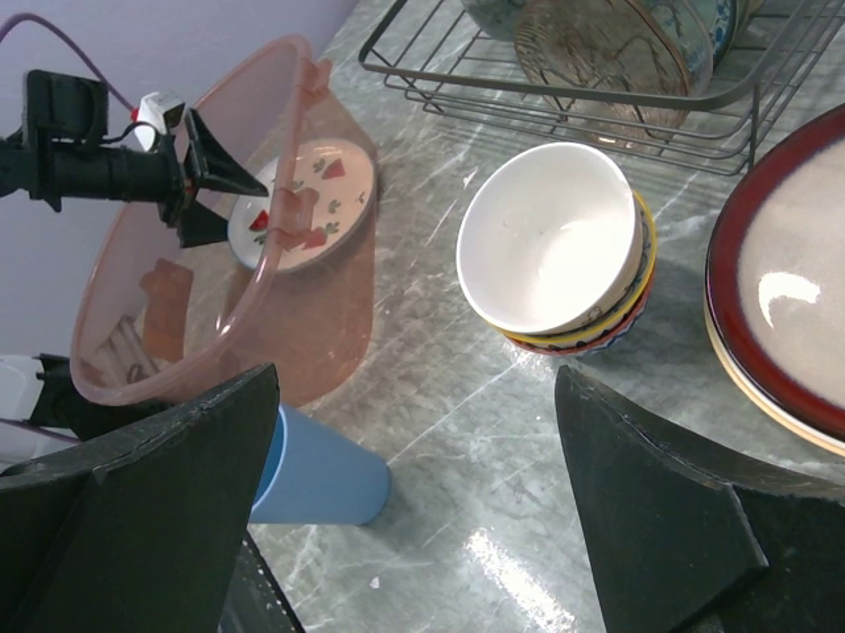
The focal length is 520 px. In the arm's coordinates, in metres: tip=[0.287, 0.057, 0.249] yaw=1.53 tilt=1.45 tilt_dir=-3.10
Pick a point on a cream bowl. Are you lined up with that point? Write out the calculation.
Cream bowl: pixel (549, 238)
Where the gripper would land if lowered vertically: (638, 513)
Error right in the picture ≈ -0.008 m
Error up in the picture ≈ 0.170 m
Picture right, in the arm's axes = (cos(yaw), sin(yaw)) = (cos(1.53), sin(1.53)) = (0.041, 0.999)
Picture up, in the arm's axes = (-sin(yaw), cos(yaw)) = (-0.999, 0.041)
Move = error right * picture right + error up * picture up = -0.008 * (0.041, 0.999) + 0.170 * (-0.999, 0.041) = (-0.170, -0.001) m
Goal = tip + move = (0.287, 0.057) + (-0.170, -0.001) = (0.117, 0.056) m
Length of the move = sqrt((-0.170)^2 + (-0.001)^2) = 0.170 m
Lined up (within 0.02 m)? 0.170 >= 0.02, so no
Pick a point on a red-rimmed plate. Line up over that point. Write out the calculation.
Red-rimmed plate: pixel (775, 271)
Where the gripper would land if lowered vertically: (638, 513)
Error right in the picture ≈ 0.112 m
Error up in the picture ≈ 0.122 m
Picture right, in the arm's axes = (cos(yaw), sin(yaw)) = (cos(1.53), sin(1.53)) = (0.041, 0.999)
Picture up, in the arm's axes = (-sin(yaw), cos(yaw)) = (-0.999, 0.041)
Move = error right * picture right + error up * picture up = 0.112 * (0.041, 0.999) + 0.122 * (-0.999, 0.041) = (-0.117, 0.117) m
Goal = tip + move = (0.287, 0.057) + (-0.117, 0.117) = (0.170, 0.174) m
Length of the move = sqrt((-0.117)^2 + 0.117^2) = 0.165 m
Lined up already (within 0.02 m)? 0.165 >= 0.02, so no
